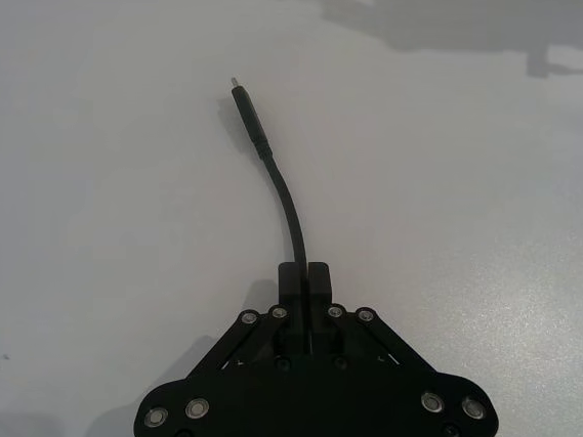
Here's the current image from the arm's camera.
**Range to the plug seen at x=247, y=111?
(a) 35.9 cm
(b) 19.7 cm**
b

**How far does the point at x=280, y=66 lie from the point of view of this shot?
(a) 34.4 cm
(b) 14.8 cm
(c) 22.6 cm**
c

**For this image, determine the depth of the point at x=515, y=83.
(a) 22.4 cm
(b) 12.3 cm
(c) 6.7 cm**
a

